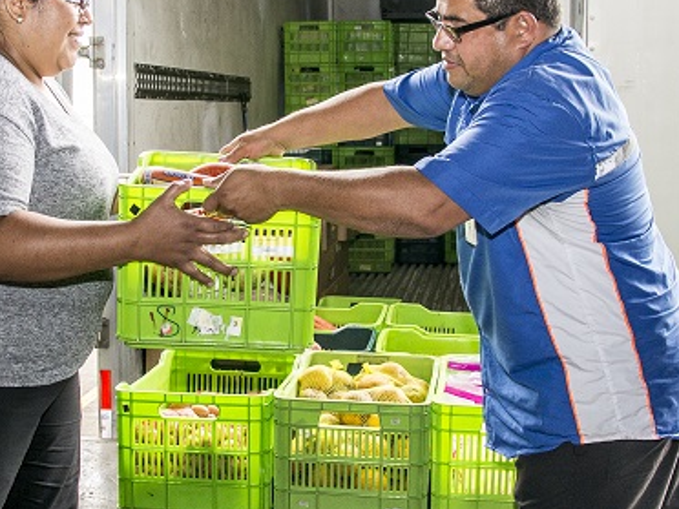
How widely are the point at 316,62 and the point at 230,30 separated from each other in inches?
63.8

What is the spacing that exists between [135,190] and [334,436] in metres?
0.92

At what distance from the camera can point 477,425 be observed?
347 centimetres

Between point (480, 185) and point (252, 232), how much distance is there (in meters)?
0.87

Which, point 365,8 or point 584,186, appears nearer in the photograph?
point 584,186

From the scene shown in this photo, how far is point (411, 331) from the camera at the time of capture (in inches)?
183

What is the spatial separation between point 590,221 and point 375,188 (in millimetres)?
497

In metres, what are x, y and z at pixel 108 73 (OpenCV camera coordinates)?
(-0.96, -0.75, 5.28)

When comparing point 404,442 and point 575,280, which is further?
point 404,442

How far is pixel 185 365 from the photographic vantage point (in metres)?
4.13

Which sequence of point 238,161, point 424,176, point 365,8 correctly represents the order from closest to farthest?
point 424,176 < point 238,161 < point 365,8

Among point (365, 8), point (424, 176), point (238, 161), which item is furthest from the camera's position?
point (365, 8)

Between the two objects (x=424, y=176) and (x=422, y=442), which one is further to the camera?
(x=422, y=442)

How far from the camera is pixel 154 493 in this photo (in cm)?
358

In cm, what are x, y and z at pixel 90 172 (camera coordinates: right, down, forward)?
(-57, -19, 290)

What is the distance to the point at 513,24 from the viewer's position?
2.89 m

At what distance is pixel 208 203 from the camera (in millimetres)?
2815

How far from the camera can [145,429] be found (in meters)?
3.59

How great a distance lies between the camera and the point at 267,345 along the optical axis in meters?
3.35

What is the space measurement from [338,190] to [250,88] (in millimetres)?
5518

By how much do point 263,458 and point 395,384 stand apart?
491mm

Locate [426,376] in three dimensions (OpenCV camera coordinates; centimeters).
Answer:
(29, 41, 425)

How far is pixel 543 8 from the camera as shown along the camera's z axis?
290cm
